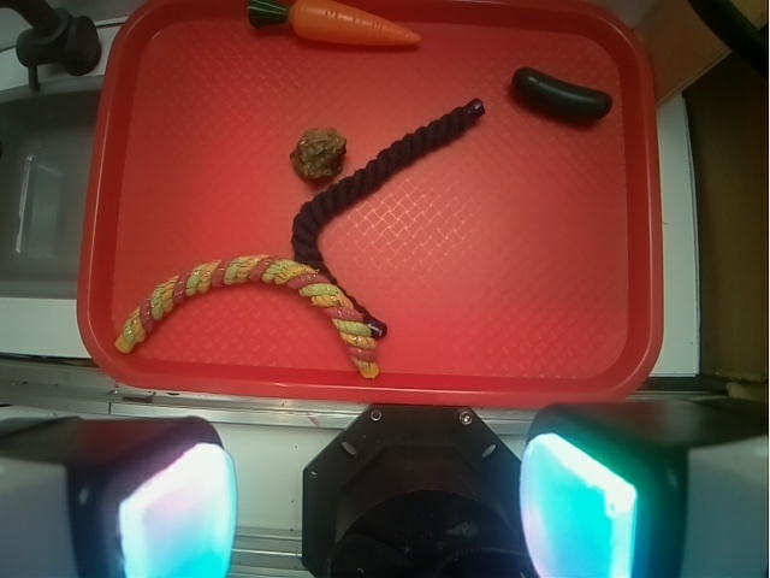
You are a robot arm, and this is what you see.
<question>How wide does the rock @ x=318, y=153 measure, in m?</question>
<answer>0.039</answer>
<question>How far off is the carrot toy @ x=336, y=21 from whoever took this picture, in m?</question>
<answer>0.278</answer>
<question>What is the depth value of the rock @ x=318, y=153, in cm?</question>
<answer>26.2</answer>
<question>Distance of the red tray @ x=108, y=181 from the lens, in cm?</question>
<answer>29.0</answer>
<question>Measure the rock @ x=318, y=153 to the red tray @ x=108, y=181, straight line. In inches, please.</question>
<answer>6.5</answer>
